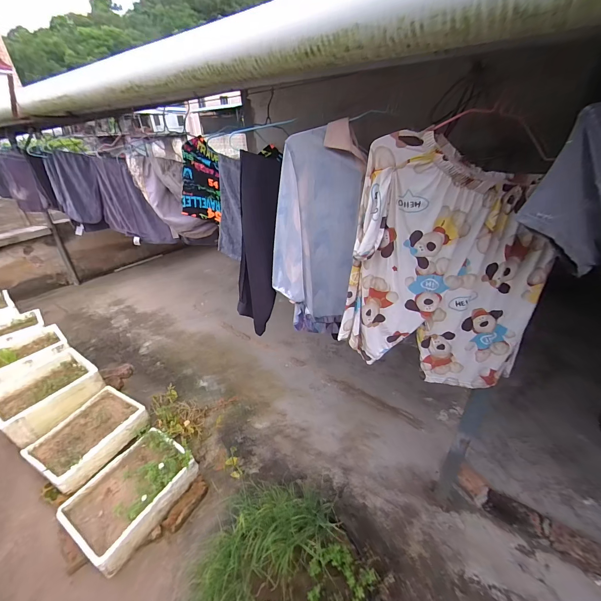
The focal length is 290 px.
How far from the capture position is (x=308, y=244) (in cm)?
78.6

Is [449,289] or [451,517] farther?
[451,517]

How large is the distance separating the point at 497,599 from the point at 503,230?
1434 millimetres

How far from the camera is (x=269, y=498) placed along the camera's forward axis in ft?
4.002

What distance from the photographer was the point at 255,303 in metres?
1.003

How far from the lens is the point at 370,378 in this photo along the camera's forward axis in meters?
2.150

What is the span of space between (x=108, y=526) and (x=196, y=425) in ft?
1.951

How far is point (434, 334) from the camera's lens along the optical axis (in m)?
0.815

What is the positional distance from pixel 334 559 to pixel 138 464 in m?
1.030

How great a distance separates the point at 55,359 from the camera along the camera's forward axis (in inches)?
80.99

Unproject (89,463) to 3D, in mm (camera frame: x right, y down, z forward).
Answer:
(-1084, 837, 1503)

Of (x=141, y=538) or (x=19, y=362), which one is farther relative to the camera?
(x=19, y=362)

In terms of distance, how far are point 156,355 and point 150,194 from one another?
177.5 centimetres

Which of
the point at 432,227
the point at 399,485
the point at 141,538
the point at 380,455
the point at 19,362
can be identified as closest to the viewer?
the point at 432,227

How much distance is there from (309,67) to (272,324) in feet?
6.686

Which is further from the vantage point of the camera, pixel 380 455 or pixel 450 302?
pixel 380 455

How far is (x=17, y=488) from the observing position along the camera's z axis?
5.234 ft

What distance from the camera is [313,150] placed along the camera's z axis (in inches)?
27.16

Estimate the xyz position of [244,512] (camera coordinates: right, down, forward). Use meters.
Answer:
(-0.226, 0.854, 1.175)

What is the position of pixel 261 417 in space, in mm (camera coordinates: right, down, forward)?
(-246, 737, 1846)

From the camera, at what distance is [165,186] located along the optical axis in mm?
1128

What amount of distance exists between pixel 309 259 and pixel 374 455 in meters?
1.352

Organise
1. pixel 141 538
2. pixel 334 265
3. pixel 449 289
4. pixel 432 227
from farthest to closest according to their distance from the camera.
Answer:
pixel 141 538 → pixel 334 265 → pixel 449 289 → pixel 432 227
